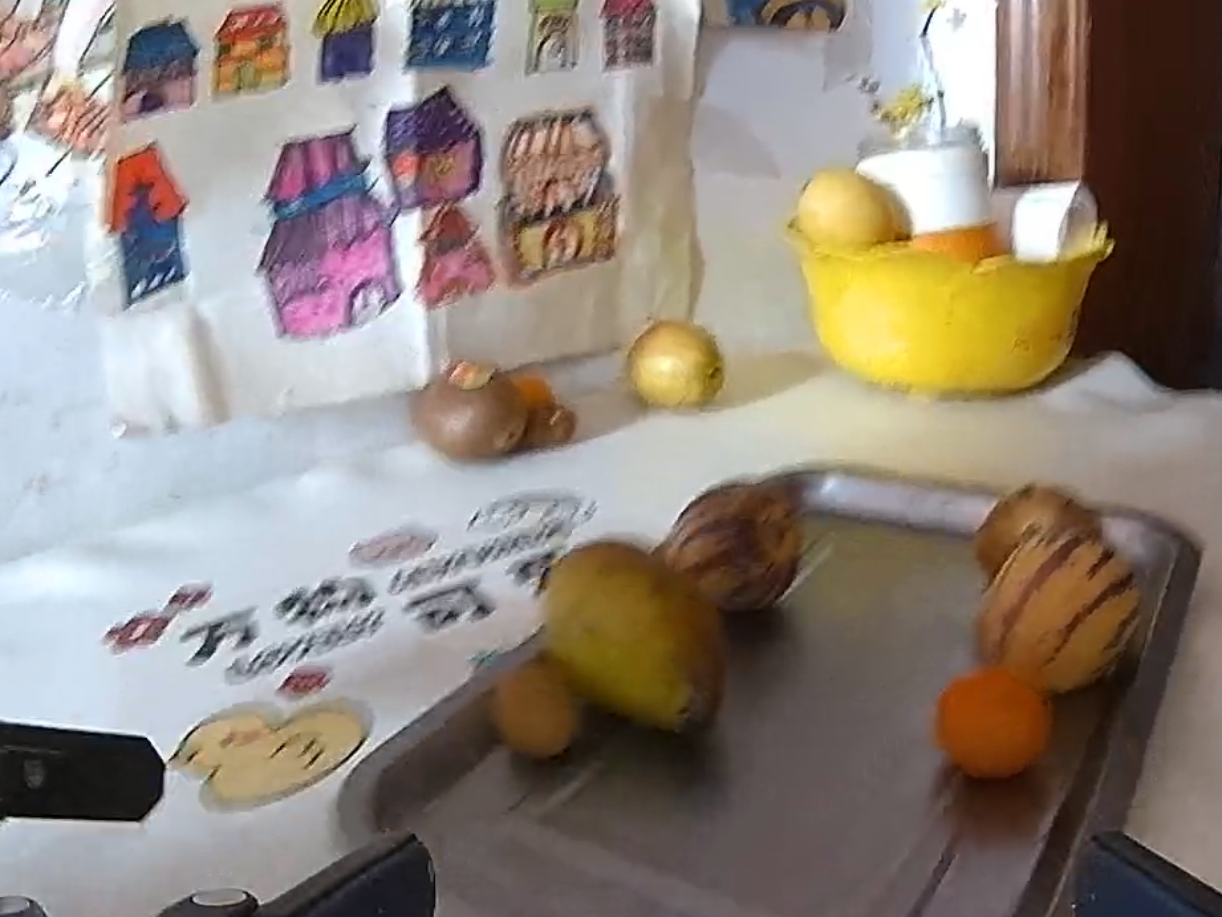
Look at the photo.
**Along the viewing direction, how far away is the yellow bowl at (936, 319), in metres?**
approx. 0.543 metres

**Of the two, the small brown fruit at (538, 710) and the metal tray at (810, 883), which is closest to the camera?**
the metal tray

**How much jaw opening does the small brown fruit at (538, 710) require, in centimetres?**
approx. 2.6 centimetres

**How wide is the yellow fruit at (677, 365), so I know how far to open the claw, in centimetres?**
approx. 5.8 centimetres

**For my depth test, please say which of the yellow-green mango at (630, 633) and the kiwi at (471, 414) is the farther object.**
the kiwi

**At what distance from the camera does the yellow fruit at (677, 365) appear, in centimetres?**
approx. 56.2 centimetres

